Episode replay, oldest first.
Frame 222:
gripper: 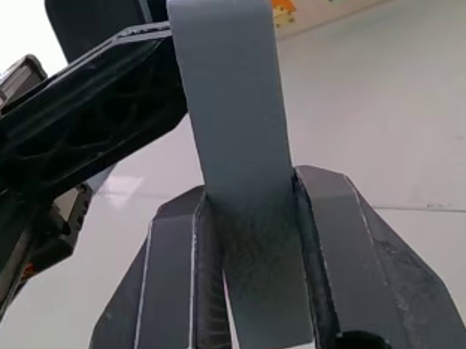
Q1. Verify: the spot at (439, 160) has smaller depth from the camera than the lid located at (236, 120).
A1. Nope.

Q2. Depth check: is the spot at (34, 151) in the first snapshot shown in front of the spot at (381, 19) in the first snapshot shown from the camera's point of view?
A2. Yep.

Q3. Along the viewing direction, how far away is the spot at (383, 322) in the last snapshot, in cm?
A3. 6.4

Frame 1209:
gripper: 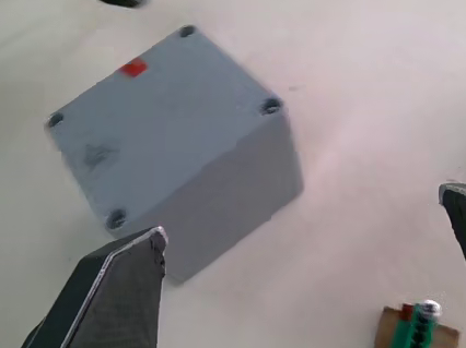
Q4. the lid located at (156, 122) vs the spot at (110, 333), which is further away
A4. lid located at (156, 122)

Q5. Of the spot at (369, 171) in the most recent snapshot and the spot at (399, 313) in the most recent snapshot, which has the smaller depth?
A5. spot at (399, 313) in the most recent snapshot

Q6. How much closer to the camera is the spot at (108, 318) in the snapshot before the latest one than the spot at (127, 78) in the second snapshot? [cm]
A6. 11.1

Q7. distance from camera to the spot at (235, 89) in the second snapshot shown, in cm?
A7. 16.2

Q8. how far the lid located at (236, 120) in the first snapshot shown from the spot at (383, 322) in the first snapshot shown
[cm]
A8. 4.1

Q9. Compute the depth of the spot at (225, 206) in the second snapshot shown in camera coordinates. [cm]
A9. 16.4

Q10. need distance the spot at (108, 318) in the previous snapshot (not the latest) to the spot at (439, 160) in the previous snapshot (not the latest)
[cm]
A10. 31.1

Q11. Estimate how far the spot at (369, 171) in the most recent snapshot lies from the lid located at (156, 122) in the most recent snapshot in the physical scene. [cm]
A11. 9.6

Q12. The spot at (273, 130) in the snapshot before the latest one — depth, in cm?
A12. 9.4

